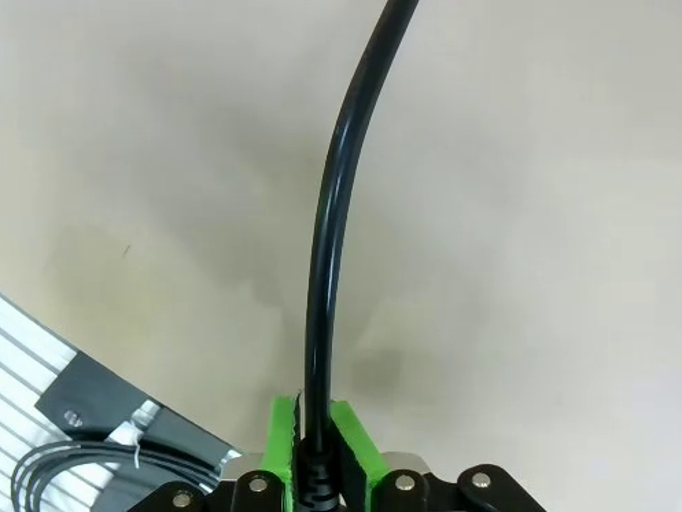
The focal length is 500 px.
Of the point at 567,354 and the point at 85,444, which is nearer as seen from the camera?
the point at 567,354

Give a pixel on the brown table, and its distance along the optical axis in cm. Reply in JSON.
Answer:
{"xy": [550, 227], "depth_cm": 16.6}

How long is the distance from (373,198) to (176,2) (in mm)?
89

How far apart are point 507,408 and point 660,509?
0.513 ft

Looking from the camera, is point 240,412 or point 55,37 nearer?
point 55,37

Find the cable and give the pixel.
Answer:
(324,297)

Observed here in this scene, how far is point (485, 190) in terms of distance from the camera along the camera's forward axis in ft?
0.525

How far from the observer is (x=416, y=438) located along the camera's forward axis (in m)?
0.188

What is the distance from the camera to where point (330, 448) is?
0.126 meters

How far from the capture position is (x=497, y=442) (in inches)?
7.59

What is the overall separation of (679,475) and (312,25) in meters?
0.289

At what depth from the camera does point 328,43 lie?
143 millimetres

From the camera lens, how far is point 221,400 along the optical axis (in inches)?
6.89

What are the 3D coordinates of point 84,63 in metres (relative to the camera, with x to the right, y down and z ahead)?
(-0.081, -0.063, 0.137)

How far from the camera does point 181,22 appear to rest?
137mm

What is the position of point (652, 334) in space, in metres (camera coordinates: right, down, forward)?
(0.136, 0.031, 0.184)

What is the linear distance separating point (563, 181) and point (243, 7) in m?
0.120

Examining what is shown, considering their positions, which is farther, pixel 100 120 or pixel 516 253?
pixel 516 253

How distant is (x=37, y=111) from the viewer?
0.456ft
